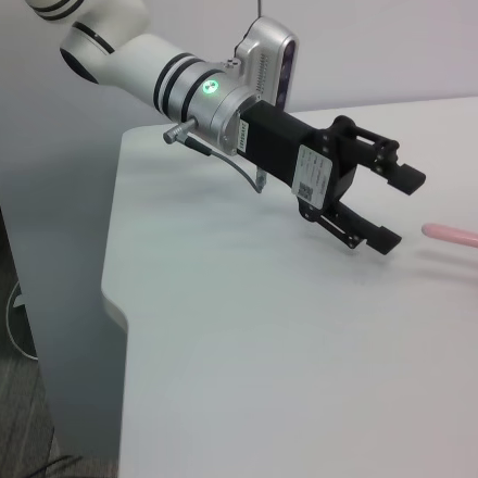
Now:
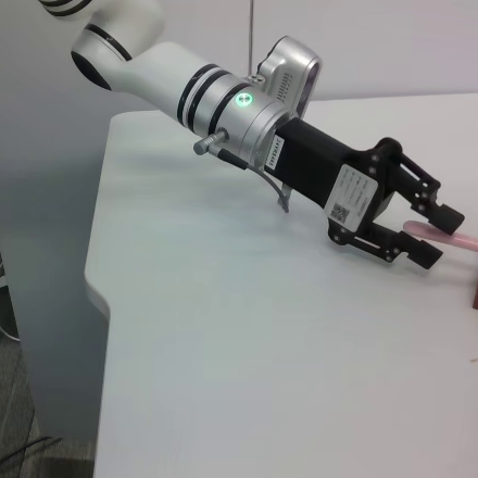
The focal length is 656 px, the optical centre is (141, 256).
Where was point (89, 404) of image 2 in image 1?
[109, 421]
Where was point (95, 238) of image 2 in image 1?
[110, 250]
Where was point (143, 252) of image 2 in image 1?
[159, 262]
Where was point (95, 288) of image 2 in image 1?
[112, 301]
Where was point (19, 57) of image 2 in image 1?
[29, 75]
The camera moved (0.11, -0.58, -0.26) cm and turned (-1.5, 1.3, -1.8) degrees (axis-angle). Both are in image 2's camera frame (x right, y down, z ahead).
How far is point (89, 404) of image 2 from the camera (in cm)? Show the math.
Match in image 1: (109, 421)
Lens distortion: small
With the camera's turn undone = (109, 421) rotated by (1.5, -1.3, 1.8) degrees = (89, 402)
Disparity in y = 402 − 404 = -2 px, too small to triangulate
Estimated depth ≈ 124.7 cm
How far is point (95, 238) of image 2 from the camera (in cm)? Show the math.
Match in image 1: (110, 250)
Lens distortion: small
With the camera's turn undone = (110, 250) rotated by (1.5, -1.3, 1.8) degrees = (96, 232)
Disparity in y = 232 − 238 = -6 px, too small to triangulate
Estimated depth ≈ 57.0 cm
